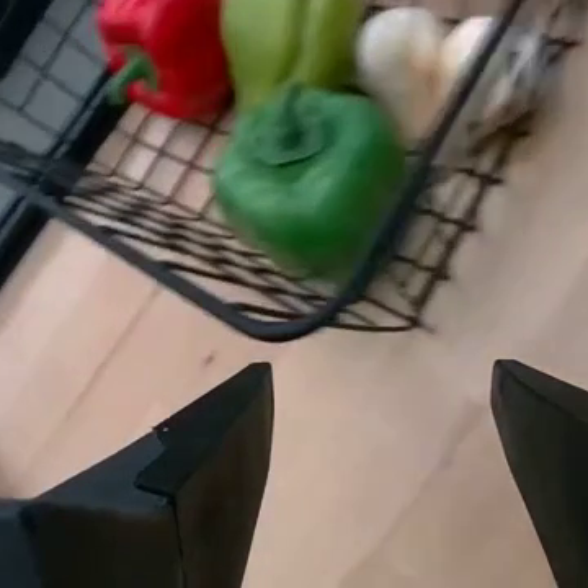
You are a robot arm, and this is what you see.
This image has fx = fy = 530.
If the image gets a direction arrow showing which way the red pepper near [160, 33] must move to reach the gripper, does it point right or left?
Right.
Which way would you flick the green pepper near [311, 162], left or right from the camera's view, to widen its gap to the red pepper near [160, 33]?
Right.
